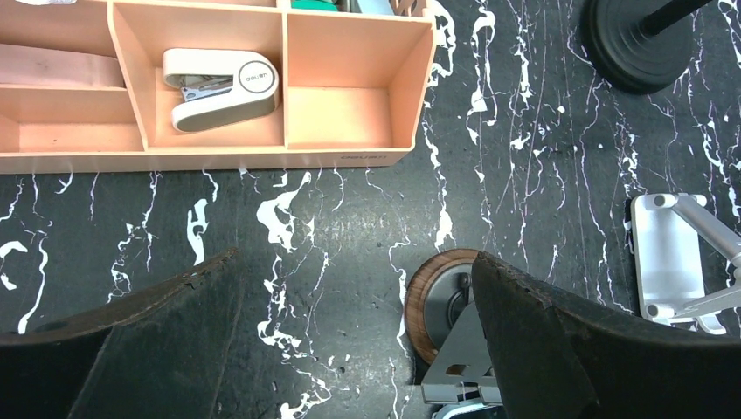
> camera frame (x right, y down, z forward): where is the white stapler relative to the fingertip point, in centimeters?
(-8.0, -9.7, 7.3)
